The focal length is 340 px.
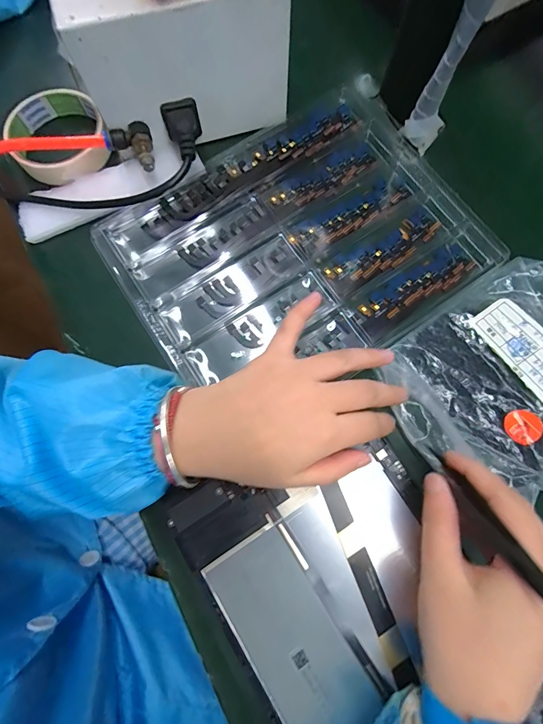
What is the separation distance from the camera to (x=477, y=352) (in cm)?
26.2

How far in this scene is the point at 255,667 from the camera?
204 millimetres

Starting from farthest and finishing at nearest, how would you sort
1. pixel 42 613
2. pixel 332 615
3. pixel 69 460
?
pixel 42 613, pixel 332 615, pixel 69 460

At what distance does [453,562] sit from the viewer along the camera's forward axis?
17.1 cm

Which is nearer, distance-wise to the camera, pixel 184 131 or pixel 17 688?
pixel 17 688

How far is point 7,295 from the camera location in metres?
0.693

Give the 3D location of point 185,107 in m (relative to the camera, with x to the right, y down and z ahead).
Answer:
(-0.070, -0.205, 0.276)

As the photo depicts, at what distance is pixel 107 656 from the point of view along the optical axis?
315mm

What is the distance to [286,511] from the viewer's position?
222 mm

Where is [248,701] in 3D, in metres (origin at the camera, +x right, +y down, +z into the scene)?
(-0.015, 0.218, 0.220)

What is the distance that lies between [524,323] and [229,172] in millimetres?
270

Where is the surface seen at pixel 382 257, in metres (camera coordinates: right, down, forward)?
(0.093, -0.088, 0.288)

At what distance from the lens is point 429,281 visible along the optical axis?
0.283m

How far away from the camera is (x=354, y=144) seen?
1.024 feet

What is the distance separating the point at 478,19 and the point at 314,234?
0.168m

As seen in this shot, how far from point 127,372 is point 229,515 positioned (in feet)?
0.362

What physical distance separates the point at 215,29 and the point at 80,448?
0.961 ft

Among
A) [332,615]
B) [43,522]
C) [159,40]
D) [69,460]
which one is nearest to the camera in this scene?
[69,460]

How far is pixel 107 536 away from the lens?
393mm

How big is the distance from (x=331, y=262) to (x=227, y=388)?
14.7 cm

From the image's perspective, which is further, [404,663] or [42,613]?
[42,613]

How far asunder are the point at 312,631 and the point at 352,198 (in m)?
0.324
